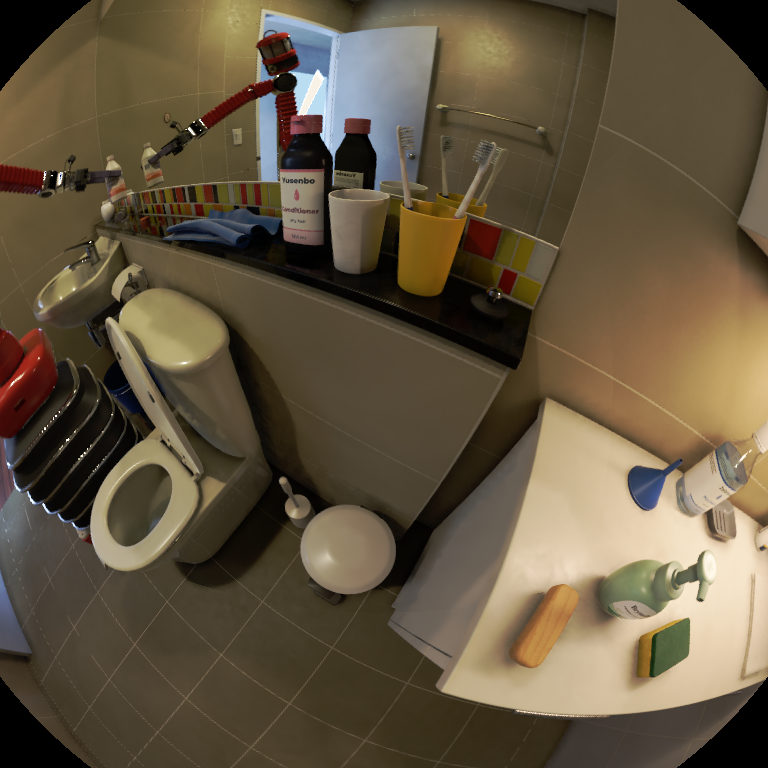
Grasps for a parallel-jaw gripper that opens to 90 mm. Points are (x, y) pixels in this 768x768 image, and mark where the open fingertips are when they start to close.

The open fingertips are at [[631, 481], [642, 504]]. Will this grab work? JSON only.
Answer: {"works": false, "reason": "slips"}

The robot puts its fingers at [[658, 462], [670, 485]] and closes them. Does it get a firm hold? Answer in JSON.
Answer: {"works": true}

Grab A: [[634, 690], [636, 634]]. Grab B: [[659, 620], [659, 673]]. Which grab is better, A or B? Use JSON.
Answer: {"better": "B", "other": "slips"}

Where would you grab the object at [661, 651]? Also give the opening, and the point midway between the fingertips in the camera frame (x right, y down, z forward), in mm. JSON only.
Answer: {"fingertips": [[637, 683], [648, 625]], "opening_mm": 84, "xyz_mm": [327, 340, 136]}

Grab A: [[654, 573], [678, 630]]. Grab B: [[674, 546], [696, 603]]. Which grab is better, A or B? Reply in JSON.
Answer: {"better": "B", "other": "slips"}

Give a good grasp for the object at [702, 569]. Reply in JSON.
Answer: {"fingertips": [[672, 573], [695, 592]]}

